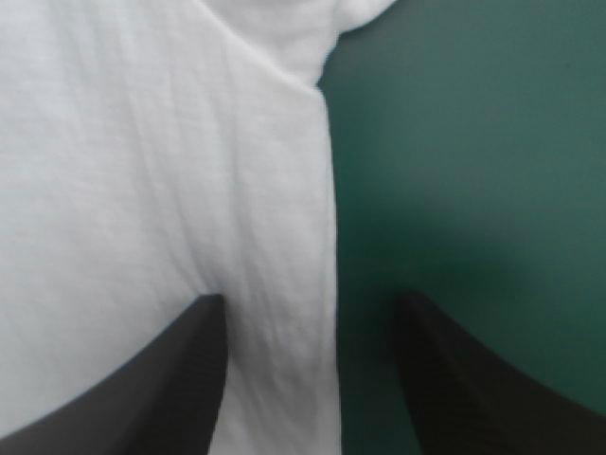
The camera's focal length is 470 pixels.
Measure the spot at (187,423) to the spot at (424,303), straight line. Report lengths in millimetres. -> 57 millimetres
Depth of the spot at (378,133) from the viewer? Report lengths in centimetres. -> 11.5 centimetres
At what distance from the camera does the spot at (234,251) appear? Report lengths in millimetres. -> 120 millimetres
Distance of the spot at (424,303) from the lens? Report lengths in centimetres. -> 10.9 centimetres
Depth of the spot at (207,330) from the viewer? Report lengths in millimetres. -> 103 millimetres
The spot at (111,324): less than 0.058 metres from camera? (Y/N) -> N
